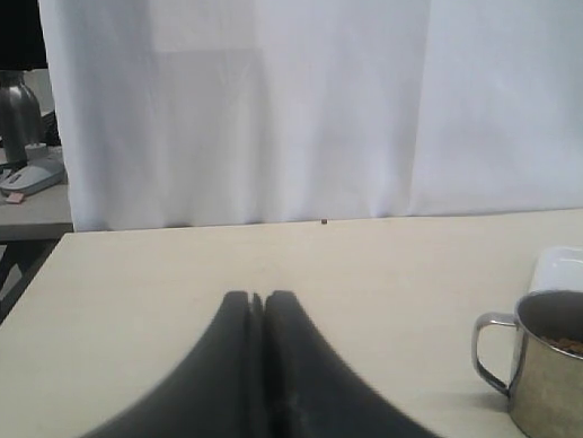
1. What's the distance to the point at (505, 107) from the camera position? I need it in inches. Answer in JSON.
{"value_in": 25.3}
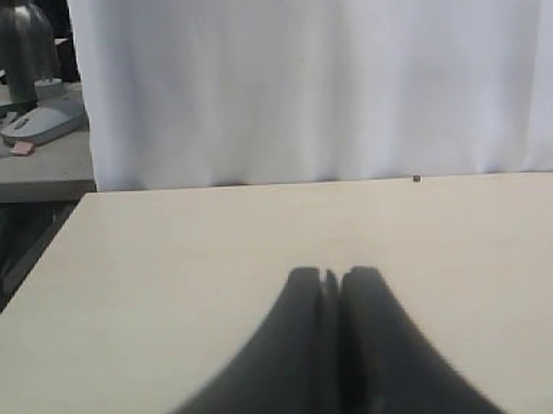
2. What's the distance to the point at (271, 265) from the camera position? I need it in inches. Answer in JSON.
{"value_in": 21.8}
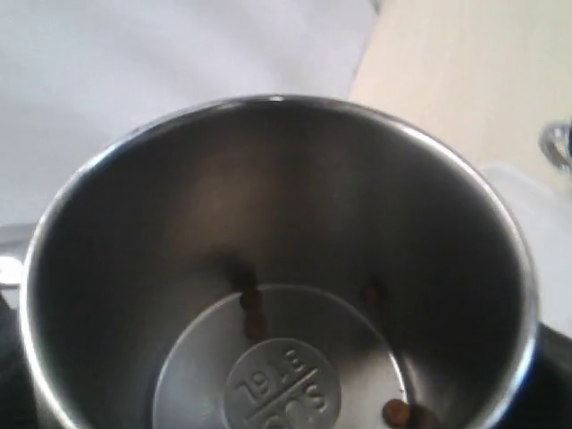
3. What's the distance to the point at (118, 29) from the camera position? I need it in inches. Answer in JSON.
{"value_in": 16.8}
